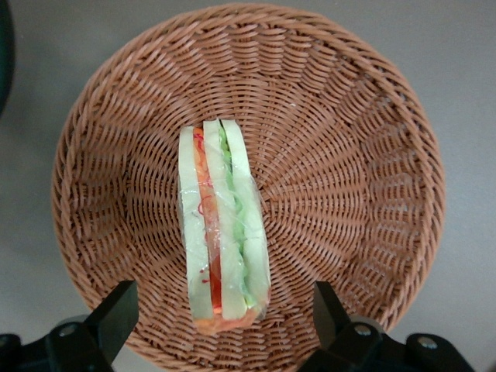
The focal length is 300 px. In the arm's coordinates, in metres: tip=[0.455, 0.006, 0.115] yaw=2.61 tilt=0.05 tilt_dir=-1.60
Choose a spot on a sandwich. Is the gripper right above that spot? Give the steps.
Sandwich: pixel (225, 240)
Spot straight below the gripper: (227, 286)
Gap right in the image ≈ -0.003 m
Gap up in the image ≈ 0.020 m
Image right, in the arm's axes = (cos(yaw), sin(yaw)) = (cos(2.61), sin(2.61)) = (-0.862, 0.507)
Image up, in the arm's axes = (-sin(yaw), cos(yaw)) = (-0.507, -0.862)
Move = gap right · image right + gap up · image up = -0.003 · (-0.862, 0.507) + 0.020 · (-0.507, -0.862) = (-0.008, -0.019) m
Target = tip + move = (0.455, 0.006) + (-0.008, -0.019) = (0.447, -0.013) m
Distance to move = √((-0.008)² + (-0.019)²) = 0.021 m
Lined up (within 0.02 m)? 0.021 ≥ 0.02, so no
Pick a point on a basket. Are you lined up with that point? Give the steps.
Basket: pixel (342, 145)
Spot straight below the gripper: (227, 286)
Gap right in the image ≈ 0.088 m
Gap up in the image ≈ 0.077 m
Image right, in the arm's axes = (cos(yaw), sin(yaw)) = (cos(2.61), sin(2.61)) = (-0.862, 0.507)
Image up, in the arm's axes = (-sin(yaw), cos(yaw)) = (-0.507, -0.862)
Move = gap right · image right + gap up · image up = 0.088 · (-0.862, 0.507) + 0.077 · (-0.507, -0.862) = (-0.115, -0.022) m
Target = tip + move = (0.455, 0.006) + (-0.115, -0.022) = (0.340, -0.016) m
Distance to move = √((-0.115)² + (-0.022)²) = 0.117 m
Lined up (within 0.02 m)? 0.117 ≥ 0.02, so no
